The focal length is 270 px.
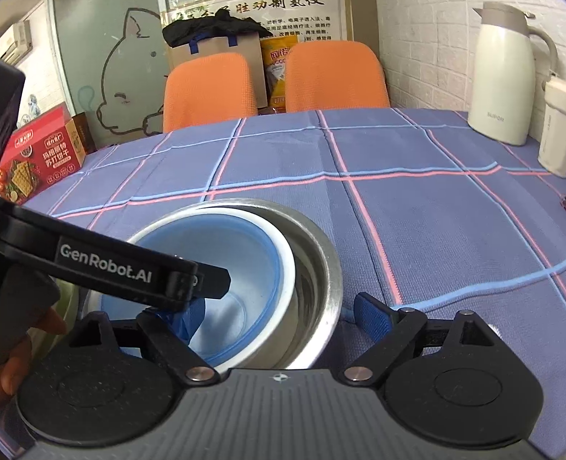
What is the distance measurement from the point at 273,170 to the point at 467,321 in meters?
0.260

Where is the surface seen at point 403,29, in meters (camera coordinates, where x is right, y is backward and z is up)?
(0.476, -0.767, 0.792)

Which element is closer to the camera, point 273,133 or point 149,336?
point 149,336

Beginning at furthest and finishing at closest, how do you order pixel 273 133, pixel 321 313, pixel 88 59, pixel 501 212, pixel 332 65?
1. pixel 88 59
2. pixel 332 65
3. pixel 273 133
4. pixel 501 212
5. pixel 321 313

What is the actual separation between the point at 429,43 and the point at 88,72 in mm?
1798

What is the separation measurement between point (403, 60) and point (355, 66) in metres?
0.273

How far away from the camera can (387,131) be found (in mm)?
369

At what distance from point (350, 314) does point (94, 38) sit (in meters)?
1.865

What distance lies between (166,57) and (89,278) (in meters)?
1.551

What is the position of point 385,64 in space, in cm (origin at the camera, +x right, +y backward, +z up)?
(49.6, -105.2, 79.8)

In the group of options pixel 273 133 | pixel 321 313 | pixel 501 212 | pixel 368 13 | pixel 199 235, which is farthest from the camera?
pixel 368 13

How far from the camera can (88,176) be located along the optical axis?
1.296 feet

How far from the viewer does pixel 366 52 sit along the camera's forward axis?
0.781 m

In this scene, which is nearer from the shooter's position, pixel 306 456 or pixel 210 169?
pixel 306 456

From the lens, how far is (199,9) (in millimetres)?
962

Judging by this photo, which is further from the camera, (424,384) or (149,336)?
(149,336)

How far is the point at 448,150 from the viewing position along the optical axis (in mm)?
308

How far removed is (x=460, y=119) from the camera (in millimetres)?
417

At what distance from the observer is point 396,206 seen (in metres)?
0.224

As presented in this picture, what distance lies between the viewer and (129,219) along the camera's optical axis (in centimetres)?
25.9

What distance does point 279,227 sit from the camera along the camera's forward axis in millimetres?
153

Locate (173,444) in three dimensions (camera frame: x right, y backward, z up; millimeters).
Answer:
(-19, -33, -37)

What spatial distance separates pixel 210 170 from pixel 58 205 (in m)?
0.278
